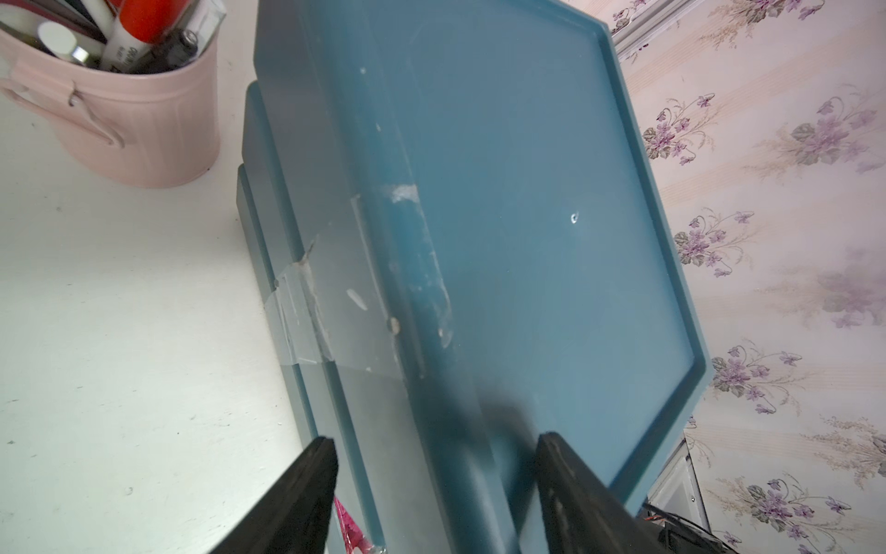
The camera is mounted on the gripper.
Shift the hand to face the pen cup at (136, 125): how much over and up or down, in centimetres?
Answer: left 16.3 centimeters and up 7.9 centimeters
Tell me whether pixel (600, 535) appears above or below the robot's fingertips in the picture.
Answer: below
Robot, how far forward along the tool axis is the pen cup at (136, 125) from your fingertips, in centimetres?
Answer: 12.2 centimeters
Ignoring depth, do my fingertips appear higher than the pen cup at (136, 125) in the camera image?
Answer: no
